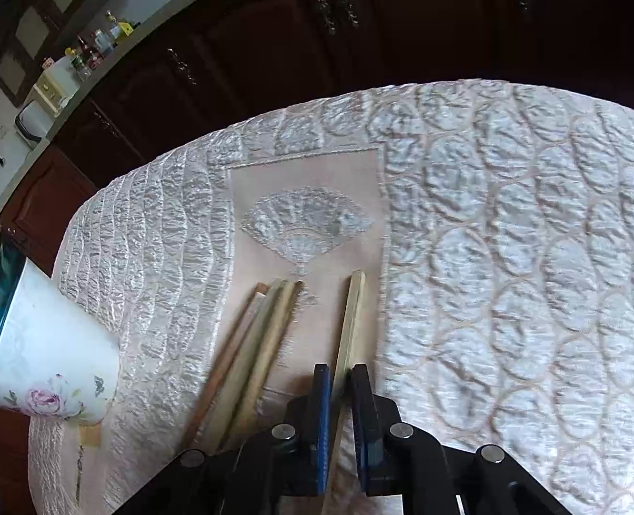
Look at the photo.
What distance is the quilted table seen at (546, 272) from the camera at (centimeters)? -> Close to 10.3 cm.
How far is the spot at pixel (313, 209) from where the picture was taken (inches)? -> It's about 6.3 in away.
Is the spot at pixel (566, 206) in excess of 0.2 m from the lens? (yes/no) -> No.
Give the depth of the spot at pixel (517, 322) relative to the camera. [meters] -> Roughly 0.101 m from the viewpoint.
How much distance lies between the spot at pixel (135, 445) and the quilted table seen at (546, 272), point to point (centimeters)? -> 25.7 cm
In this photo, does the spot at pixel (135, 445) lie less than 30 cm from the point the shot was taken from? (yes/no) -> Yes.
